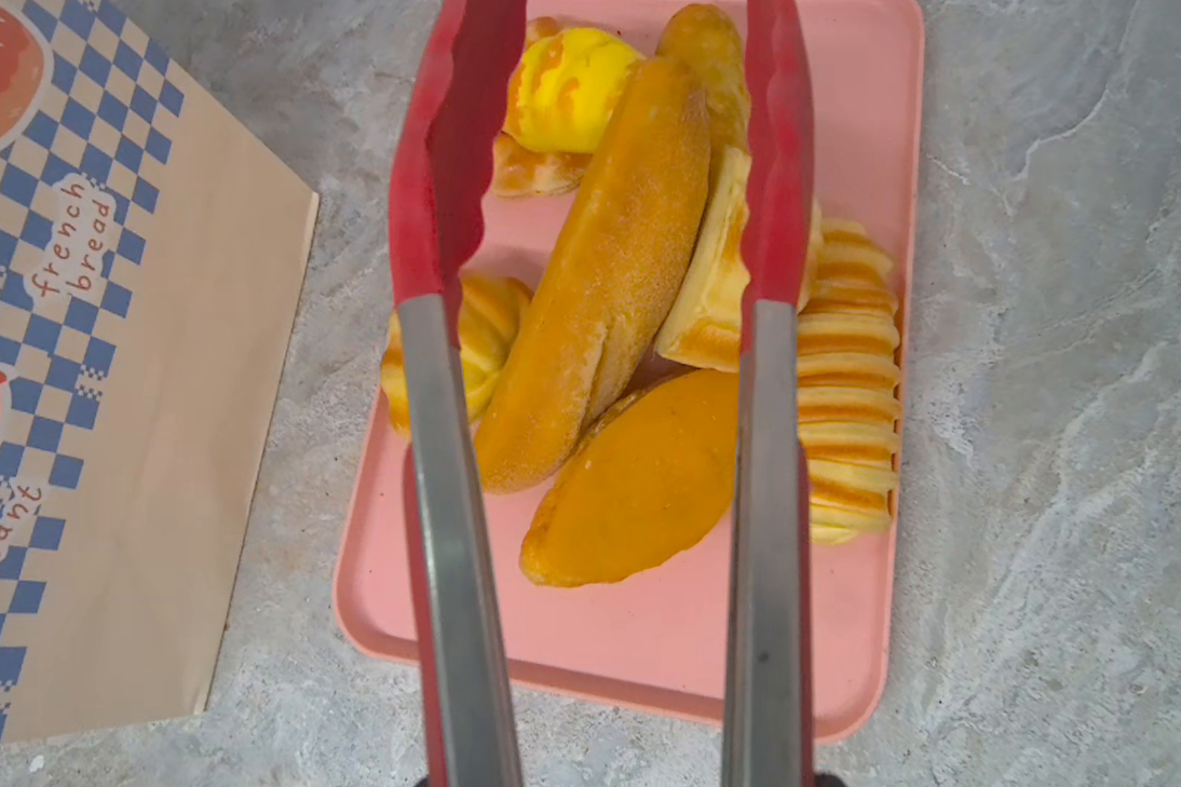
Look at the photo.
<question>Is the 9 cm finger gap too small to fit the bread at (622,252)? True or false?</question>
<answer>False</answer>
<question>To reach the tray at (629,642) in this image, which way should the bread go vertically?</question>
<answer>Down</answer>
